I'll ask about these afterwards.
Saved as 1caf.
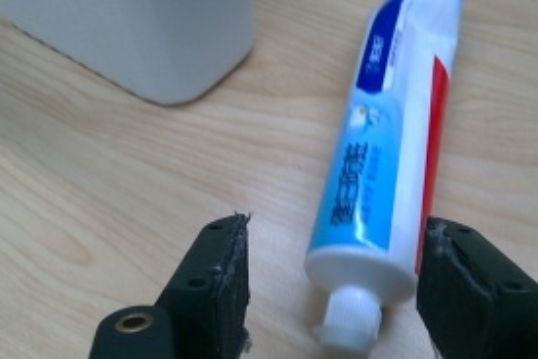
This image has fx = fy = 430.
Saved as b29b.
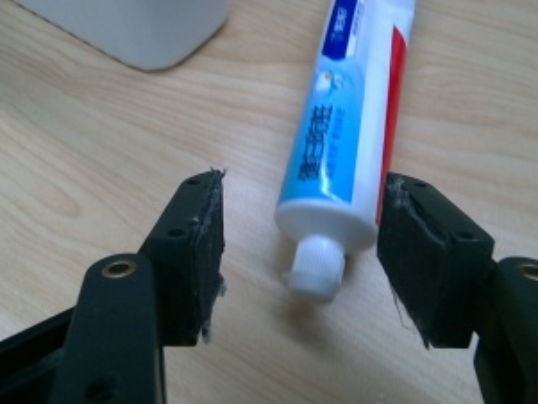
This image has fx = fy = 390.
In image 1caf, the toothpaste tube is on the right.
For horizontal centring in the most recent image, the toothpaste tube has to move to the left.
